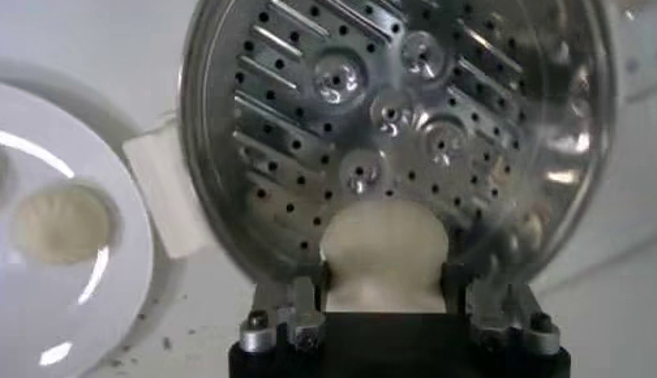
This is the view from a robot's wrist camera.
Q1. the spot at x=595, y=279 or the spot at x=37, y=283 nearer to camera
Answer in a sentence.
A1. The nearer one is the spot at x=37, y=283.

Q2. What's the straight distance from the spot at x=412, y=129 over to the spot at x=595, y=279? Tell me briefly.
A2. Close to 42.7 centimeters.

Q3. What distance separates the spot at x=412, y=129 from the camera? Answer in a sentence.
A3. Its depth is about 32.9 centimeters.

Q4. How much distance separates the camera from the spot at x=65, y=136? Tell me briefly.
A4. Maybe 41.3 centimeters.

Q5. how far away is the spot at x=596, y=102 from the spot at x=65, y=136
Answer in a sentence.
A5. It comes to 45.4 centimeters.

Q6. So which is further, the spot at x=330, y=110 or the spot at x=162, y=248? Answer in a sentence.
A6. The spot at x=162, y=248 sits farther back.

